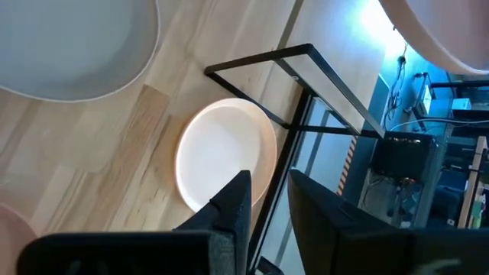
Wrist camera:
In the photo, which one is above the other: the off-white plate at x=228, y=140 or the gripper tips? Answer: the off-white plate at x=228, y=140
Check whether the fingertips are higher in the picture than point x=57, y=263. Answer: yes
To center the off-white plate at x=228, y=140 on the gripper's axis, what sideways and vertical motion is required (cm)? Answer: left: 4.4, down: 8.7
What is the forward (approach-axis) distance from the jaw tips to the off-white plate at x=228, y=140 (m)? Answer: 0.271
